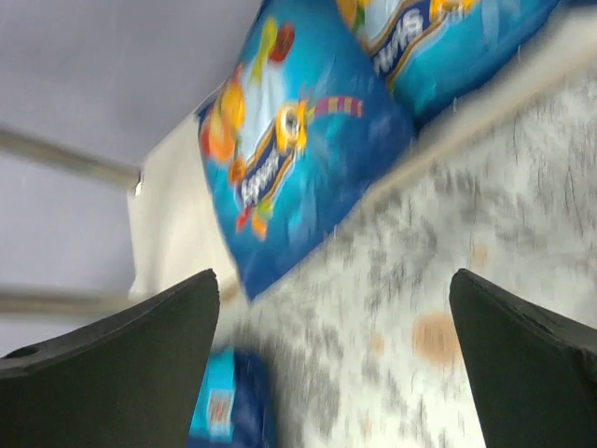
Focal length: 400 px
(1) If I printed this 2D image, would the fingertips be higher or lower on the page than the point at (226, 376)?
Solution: higher
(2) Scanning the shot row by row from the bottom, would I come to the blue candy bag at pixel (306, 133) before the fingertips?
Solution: nope
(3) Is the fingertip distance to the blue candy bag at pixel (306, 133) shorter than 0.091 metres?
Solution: nope
